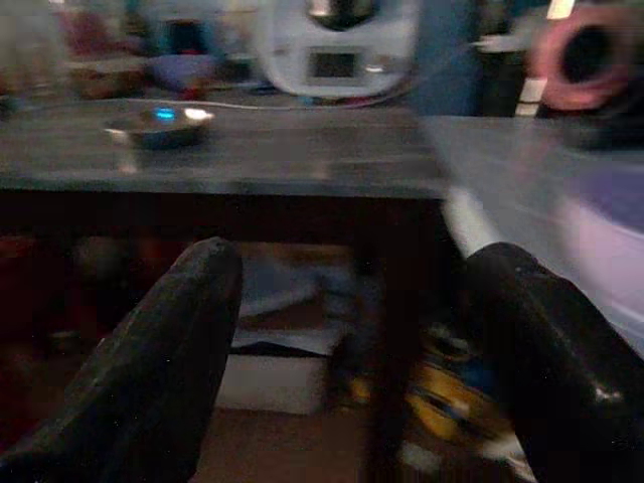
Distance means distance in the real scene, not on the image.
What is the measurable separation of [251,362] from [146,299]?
0.803 metres

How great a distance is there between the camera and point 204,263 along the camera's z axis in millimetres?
84

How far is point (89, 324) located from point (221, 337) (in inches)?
38.90

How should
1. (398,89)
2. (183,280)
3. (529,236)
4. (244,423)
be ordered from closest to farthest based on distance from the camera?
(183,280) → (529,236) → (398,89) → (244,423)

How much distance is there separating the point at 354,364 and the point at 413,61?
59.1 cm

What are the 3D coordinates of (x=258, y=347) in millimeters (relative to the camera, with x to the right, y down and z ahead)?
(-132, 219, 817)

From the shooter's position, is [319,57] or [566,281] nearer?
[566,281]

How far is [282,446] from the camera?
86.7cm

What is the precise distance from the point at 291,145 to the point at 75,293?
2.066 feet

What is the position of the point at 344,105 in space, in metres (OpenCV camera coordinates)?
(0.036, -0.227, 0.680)

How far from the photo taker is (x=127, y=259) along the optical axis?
101.1 centimetres

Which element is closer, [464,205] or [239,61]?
[464,205]

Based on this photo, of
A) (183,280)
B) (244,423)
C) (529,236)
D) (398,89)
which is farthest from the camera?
(244,423)

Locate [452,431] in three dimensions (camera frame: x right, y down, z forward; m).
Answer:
(0.245, 0.365, 0.766)

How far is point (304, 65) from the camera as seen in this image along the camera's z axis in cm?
68.9

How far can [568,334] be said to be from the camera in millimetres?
65

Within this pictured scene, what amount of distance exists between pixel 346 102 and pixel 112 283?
0.712m

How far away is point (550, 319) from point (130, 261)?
3.549 feet

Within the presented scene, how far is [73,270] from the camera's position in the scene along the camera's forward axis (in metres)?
0.836

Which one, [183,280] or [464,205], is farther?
[464,205]

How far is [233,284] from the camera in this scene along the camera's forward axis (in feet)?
0.305

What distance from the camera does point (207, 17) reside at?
0.877 m

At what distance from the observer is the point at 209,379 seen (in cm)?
7.7
